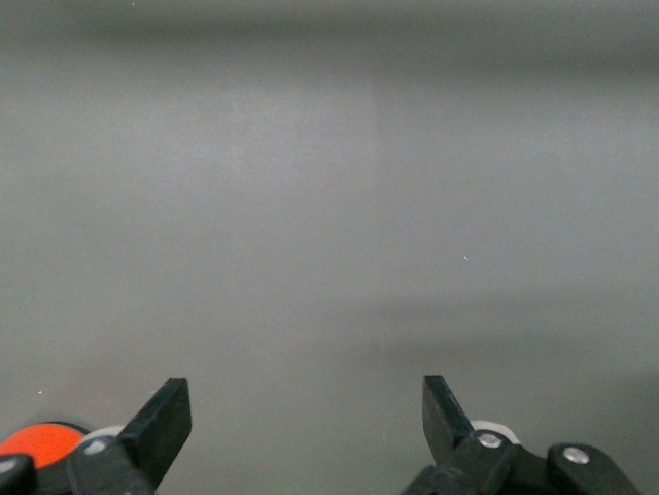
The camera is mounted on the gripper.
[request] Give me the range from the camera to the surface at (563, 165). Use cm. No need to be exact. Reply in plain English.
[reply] Estimated at 61cm.
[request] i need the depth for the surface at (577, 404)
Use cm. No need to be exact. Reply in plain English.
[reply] The surface at (577, 404) sits about 65cm away.
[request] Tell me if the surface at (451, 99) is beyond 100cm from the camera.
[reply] No.
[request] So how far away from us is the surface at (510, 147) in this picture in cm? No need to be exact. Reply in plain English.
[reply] Maybe 60cm.
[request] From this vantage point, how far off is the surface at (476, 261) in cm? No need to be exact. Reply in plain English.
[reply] Estimated at 62cm.
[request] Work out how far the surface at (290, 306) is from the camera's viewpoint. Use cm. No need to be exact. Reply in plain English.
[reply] I'd estimate 63cm.
